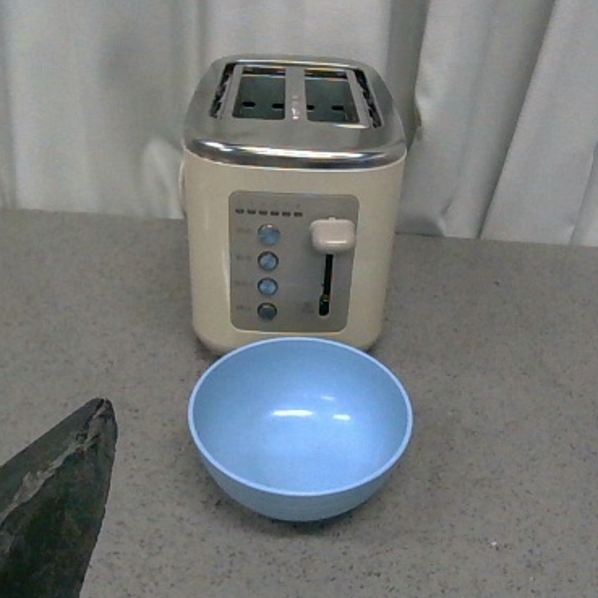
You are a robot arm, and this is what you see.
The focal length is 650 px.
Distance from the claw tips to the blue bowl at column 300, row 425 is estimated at 14.0 inches.
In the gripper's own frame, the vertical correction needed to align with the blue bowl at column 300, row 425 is 9.1 inches down.
